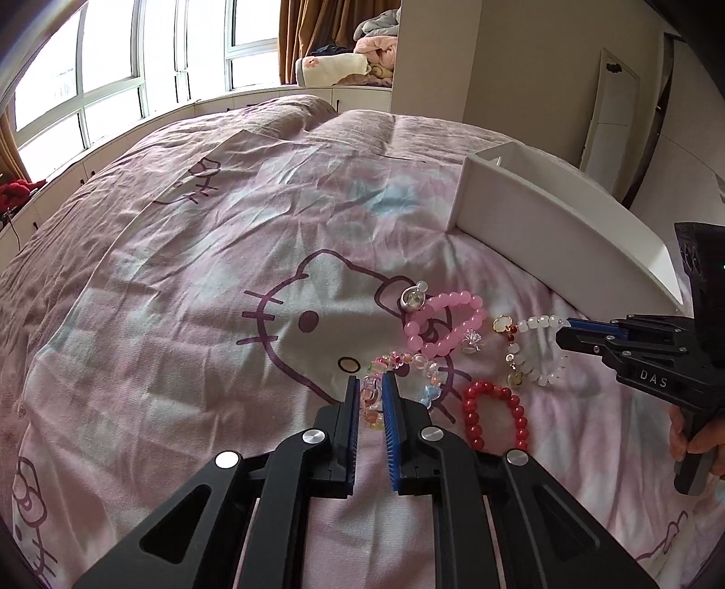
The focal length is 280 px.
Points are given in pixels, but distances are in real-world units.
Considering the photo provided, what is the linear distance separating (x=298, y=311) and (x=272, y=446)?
0.09m

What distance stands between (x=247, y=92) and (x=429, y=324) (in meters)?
2.05

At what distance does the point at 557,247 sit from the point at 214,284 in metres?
0.32

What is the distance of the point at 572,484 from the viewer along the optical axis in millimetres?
144

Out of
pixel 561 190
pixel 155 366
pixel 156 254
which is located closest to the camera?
pixel 155 366

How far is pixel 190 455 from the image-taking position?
0.388 feet

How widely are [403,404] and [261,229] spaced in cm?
21.5

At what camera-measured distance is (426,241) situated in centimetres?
27.7

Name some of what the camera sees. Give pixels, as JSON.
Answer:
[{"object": "multicoloured bead bracelet", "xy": [412, 359]}, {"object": "white bracelet", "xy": [535, 349]}]

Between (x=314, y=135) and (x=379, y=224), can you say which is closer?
(x=379, y=224)

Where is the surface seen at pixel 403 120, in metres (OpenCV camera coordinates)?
(0.116, -0.593, 0.703)

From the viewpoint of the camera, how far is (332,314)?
7.67 inches

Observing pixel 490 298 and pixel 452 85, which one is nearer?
pixel 490 298

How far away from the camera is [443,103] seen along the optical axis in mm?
1075

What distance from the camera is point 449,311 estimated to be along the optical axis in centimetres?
23.3

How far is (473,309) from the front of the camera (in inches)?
9.38

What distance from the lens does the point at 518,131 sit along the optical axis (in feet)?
3.78

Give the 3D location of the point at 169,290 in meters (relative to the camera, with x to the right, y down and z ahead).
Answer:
(-0.158, -0.018, 0.183)
